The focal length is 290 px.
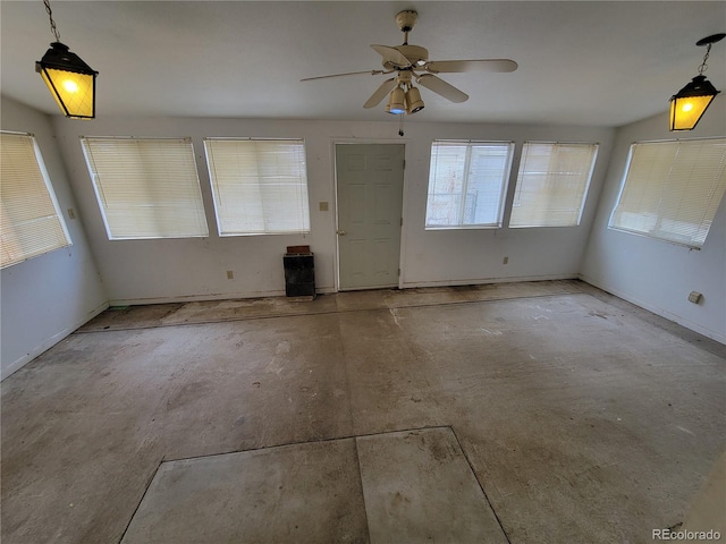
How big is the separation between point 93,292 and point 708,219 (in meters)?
7.12

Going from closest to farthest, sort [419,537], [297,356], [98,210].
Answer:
[419,537] < [297,356] < [98,210]

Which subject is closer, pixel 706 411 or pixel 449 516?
pixel 449 516

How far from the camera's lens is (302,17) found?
1.75 metres

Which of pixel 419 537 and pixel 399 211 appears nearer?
pixel 419 537

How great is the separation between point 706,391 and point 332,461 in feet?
10.1

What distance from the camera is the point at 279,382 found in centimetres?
248

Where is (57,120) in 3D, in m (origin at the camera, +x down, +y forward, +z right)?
(-1.64, 3.12, -3.31)

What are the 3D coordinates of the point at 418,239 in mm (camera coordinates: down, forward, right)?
(-474, 4215, 806)

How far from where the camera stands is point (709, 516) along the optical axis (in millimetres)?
659

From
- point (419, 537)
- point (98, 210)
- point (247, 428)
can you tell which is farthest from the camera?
point (98, 210)

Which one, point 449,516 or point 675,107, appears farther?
point 675,107

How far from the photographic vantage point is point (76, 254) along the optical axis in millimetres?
3344

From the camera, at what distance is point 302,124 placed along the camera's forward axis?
353cm

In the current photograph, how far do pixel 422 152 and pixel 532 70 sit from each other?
1.59 metres

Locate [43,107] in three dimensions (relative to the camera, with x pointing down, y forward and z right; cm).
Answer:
(-164, 286, -317)

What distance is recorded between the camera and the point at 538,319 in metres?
3.52

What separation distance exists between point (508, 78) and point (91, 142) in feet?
14.5

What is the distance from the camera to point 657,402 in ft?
7.41

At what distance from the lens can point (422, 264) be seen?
14.3ft

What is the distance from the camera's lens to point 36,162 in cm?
292

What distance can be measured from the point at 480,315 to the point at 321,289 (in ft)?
7.19

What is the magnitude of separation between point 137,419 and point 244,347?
100cm
